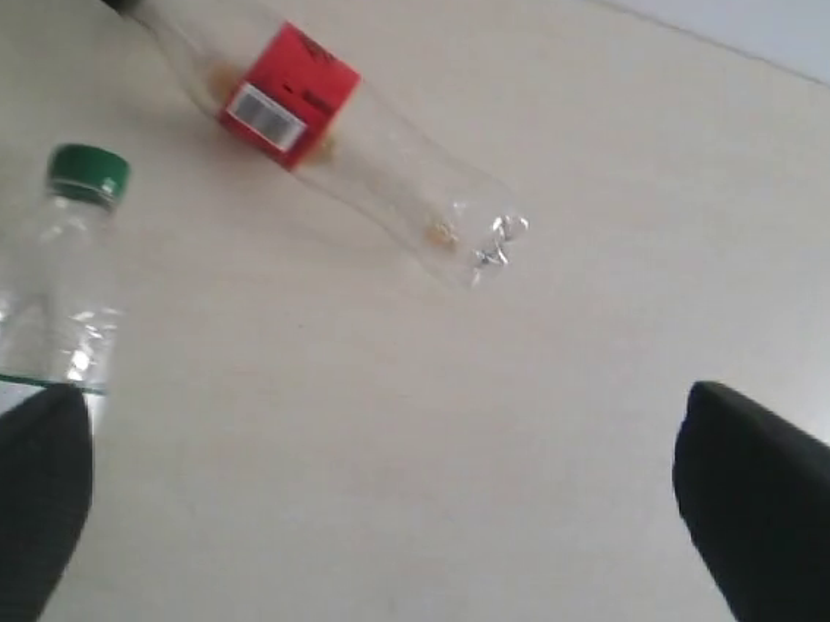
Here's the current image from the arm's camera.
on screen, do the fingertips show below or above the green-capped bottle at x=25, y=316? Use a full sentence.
In the photo, the fingertips are below the green-capped bottle at x=25, y=316.

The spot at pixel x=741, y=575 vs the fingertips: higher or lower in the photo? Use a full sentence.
The spot at pixel x=741, y=575 is lower in the photo.

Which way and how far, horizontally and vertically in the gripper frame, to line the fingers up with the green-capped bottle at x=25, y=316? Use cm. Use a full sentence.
The in-plane displacement from the gripper axis to the green-capped bottle at x=25, y=316 amounts to 16.3cm left and 7.4cm down.

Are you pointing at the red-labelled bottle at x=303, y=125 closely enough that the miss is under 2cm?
no

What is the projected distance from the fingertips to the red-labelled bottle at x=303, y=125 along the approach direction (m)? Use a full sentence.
The approach-axis offset between the TCP and the red-labelled bottle at x=303, y=125 is 0.242m.

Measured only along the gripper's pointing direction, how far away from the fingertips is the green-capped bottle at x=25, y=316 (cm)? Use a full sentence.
In the gripper's forward direction, the gap from the tips to the green-capped bottle at x=25, y=316 measures 19.4cm.

